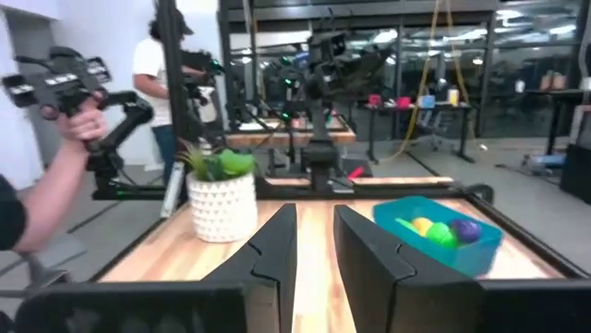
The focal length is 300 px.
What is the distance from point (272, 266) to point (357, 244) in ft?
0.09

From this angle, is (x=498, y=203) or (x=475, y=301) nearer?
(x=475, y=301)

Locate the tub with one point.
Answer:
[443, 242]

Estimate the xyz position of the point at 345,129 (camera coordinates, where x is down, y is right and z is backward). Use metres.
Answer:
(-0.229, 0.333, -1.946)

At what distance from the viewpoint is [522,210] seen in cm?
268.9

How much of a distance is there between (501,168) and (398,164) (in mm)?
1303

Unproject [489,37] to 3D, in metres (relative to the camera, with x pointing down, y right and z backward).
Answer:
(-1.843, 2.821, -4.304)

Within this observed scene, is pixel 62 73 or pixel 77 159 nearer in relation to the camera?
pixel 62 73

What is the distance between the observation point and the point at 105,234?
2.40m

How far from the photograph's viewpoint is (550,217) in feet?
8.29

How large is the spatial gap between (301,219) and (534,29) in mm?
5247

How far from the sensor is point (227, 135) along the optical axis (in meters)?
1.88

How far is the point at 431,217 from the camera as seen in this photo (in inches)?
22.85

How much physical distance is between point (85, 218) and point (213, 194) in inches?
111.03

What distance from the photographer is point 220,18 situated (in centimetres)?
401.6

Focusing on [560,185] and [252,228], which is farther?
[560,185]

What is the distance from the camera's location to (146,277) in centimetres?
48.2

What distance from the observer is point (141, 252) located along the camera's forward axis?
22.03 inches
